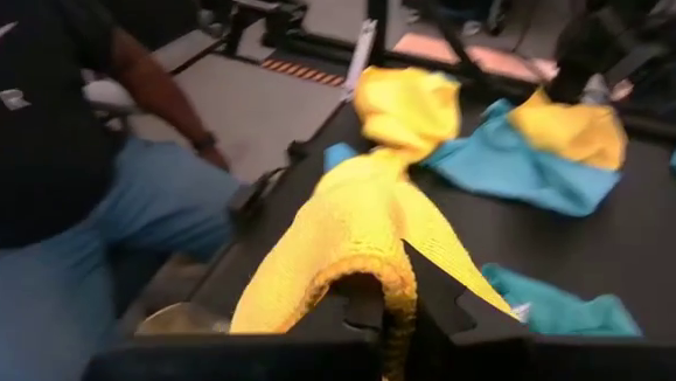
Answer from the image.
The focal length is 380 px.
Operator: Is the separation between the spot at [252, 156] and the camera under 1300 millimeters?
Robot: No
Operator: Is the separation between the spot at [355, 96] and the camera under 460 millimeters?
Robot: No
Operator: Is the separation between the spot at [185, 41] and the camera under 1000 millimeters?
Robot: No
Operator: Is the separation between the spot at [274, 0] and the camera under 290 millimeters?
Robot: No
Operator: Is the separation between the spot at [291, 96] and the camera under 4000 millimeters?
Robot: Yes
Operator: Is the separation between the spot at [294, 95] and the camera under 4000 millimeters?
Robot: Yes
